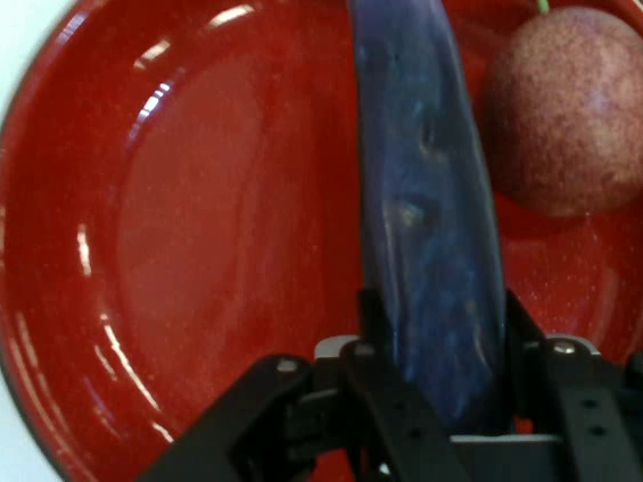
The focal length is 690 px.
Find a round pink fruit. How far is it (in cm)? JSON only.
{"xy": [570, 110], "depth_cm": 20.1}
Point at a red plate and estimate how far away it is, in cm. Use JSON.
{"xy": [84, 233], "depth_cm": 25.6}
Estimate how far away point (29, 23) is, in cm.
29.0
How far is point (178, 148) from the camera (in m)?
0.266
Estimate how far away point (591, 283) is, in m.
0.240
